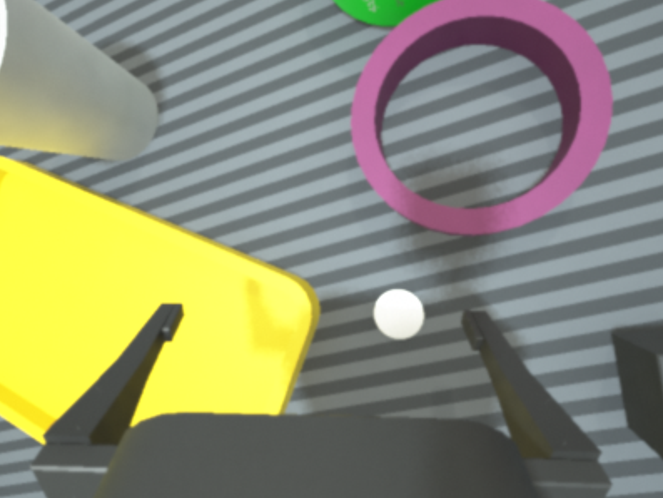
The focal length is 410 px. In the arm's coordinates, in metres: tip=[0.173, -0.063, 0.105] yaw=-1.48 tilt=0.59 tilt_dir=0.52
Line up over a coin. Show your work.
Coin: pixel (398, 315)
Going straight down, the gripper lands at: (354, 295)
Error right in the picture ~ 0.021 m
Error up in the picture ~ -0.007 m
Picture right, in the arm's axes = (cos(yaw), sin(yaw)) = (cos(-1.48), sin(-1.48)) = (0.091, -0.996)
Picture up, in the arm's axes = (-sin(yaw), cos(yaw)) = (0.996, 0.091)
Move = error right * picture right + error up * picture up = 0.021 * (0.091, -0.996) + (-0.007) * (0.996, 0.091) = (-0.005, -0.022) m
Goal = tip + move = (0.173, -0.063) + (-0.005, -0.022) = (0.168, -0.085) m
Length of the move = sqrt((-0.005)**2 + (-0.022)**2) = 0.023 m
Already lined up (within 0.02 m)? 0.023 >= 0.02, so no
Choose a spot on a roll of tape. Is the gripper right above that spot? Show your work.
Roll of tape: pixel (515, 34)
Going straight down, the gripper lands at: (354, 295)
Error right in the picture ~ 0.066 m
Error up in the picture ~ 0.110 m
Picture right, in the arm's axes = (cos(yaw), sin(yaw)) = (cos(-1.48), sin(-1.48)) = (0.091, -0.996)
Picture up, in the arm's axes = (-sin(yaw), cos(yaw)) = (0.996, 0.091)
Move = error right * picture right + error up * picture up = 0.066 * (0.091, -0.996) + 0.110 * (0.996, 0.091) = (0.116, -0.056) m
Goal = tip + move = (0.173, -0.063) + (0.116, -0.056) = (0.289, -0.119) m
Length of the move = sqrt(0.116**2 + (-0.056)**2) = 0.129 m
Lined up (within 0.02 m)? 0.129 >= 0.02, so no
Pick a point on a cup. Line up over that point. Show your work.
Cup: pixel (27, 77)
Going straight down, the gripper lands at: (354, 295)
Error right in the picture ~ -0.106 m
Error up in the picture ~ 0.081 m
Picture right, in the arm's axes = (cos(yaw), sin(yaw)) = (cos(-1.48), sin(-1.48)) = (0.091, -0.996)
Picture up, in the arm's axes = (-sin(yaw), cos(yaw)) = (0.996, 0.091)
Move = error right * picture right + error up * picture up = -0.106 * (0.091, -0.996) + 0.081 * (0.996, 0.091) = (0.071, 0.113) m
Goal = tip + move = (0.173, -0.063) + (0.071, 0.113) = (0.244, 0.050) m
Length of the move = sqrt(0.071**2 + 0.113**2) = 0.133 m
Already lined up (within 0.02 m)? 0.133 >= 0.02, so no
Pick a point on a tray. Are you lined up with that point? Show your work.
Tray: pixel (92, 289)
Going straight down, the gripper lands at: (354, 295)
Error right in the picture ~ -0.150 m
Error up in the picture ~ -0.005 m
Picture right, in the arm's axes = (cos(yaw), sin(yaw)) = (cos(-1.48), sin(-1.48)) = (0.091, -0.996)
Picture up, in the arm's axes = (-sin(yaw), cos(yaw)) = (0.996, 0.091)
Move = error right * picture right + error up * picture up = -0.150 * (0.091, -0.996) + (-0.005) * (0.996, 0.091) = (-0.019, 0.149) m
Goal = tip + move = (0.173, -0.063) + (-0.019, 0.149) = (0.154, 0.086) m
Length of the move = sqrt((-0.019)**2 + 0.149**2) = 0.150 m
Lined up (within 0.02 m)? 0.150 >= 0.02, so no
